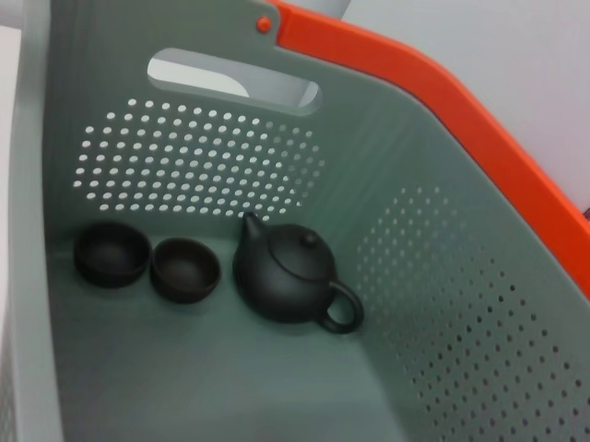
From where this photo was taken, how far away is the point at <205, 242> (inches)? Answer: 16.8 inches
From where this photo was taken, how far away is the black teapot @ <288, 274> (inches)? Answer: 15.2 inches
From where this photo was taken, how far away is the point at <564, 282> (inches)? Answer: 11.5 inches
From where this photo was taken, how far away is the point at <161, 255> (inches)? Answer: 15.2 inches
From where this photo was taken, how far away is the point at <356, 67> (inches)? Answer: 14.1 inches
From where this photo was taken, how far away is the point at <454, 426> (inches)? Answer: 13.8 inches
